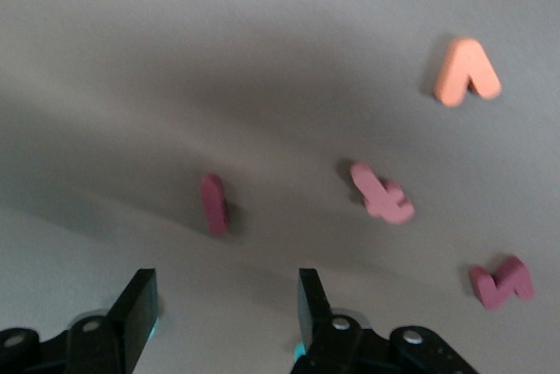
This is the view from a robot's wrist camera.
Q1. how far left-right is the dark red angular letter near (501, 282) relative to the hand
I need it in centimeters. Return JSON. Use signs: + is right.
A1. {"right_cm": 13.5}

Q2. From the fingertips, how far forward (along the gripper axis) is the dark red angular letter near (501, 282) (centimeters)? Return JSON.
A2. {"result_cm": 2.1}

